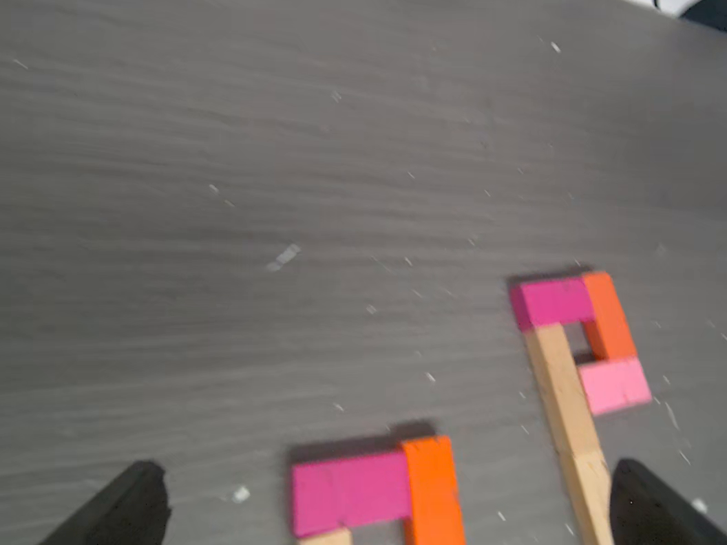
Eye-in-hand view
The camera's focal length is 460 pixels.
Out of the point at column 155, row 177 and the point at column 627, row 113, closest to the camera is the point at column 155, row 177.
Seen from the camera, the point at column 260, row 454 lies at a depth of 24.4cm.
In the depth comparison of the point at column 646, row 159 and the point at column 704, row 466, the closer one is the point at column 704, row 466.
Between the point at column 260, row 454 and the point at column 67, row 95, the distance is 21.5cm.
